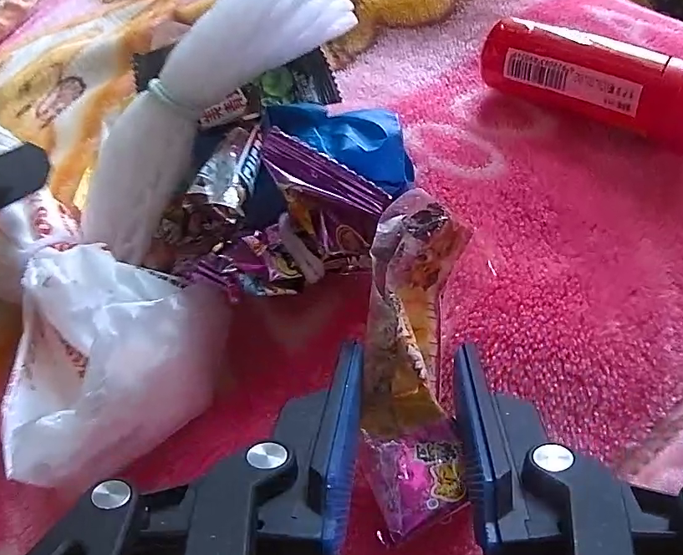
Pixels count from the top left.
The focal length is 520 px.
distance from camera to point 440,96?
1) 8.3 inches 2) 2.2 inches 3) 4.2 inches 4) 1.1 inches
1) 8.3 inches
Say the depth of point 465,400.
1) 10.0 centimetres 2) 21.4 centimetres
1) 10.0 centimetres
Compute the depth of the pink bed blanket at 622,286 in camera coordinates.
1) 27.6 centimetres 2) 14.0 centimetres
2) 14.0 centimetres
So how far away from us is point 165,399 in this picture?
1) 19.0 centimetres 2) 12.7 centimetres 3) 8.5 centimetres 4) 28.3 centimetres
2) 12.7 centimetres
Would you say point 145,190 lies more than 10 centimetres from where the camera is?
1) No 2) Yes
2) Yes
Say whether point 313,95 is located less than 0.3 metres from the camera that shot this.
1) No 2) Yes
2) Yes
